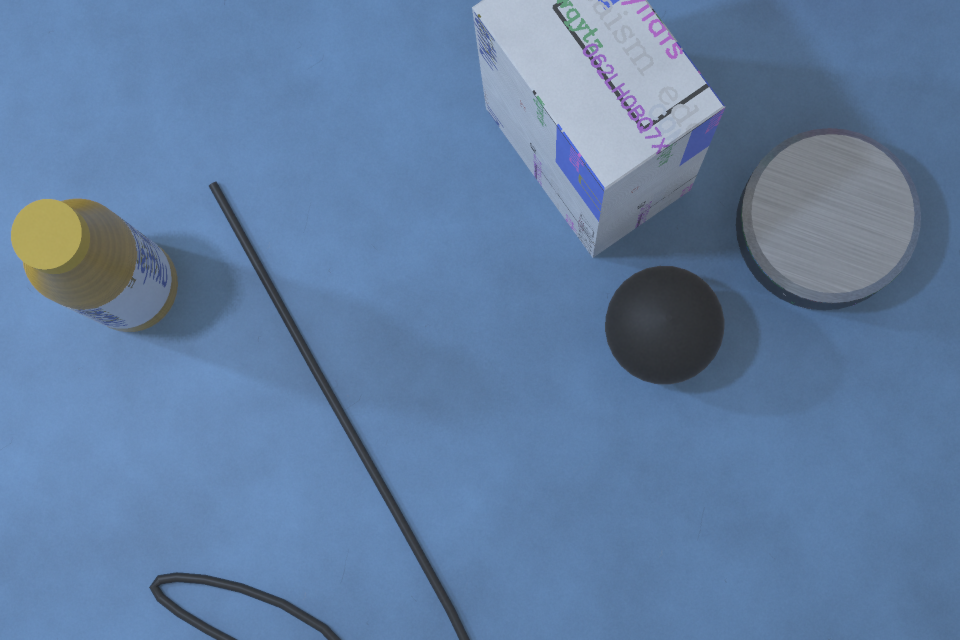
[request] Please give distance of the box at <596, 107> from the can at <828, 219>. Measure in centimetres.
[reply] Just about 17.4 centimetres.
[request] Please give distance of the spot at pixel <653, 206> from the ball at <664, 325>. Measure in centimetres.
[reply] Just about 6.6 centimetres.
[request] Please give distance of the spot at pixel <780, 153> from the bottle at <94, 263>. Measure in centimetres.
[reply] Just about 32.5 centimetres.
[request] Please give distance of the spot at pixel <550, 202> from the spot at pixel <55, 295>. Measure in centimetres.
[reply] Just about 24.9 centimetres.
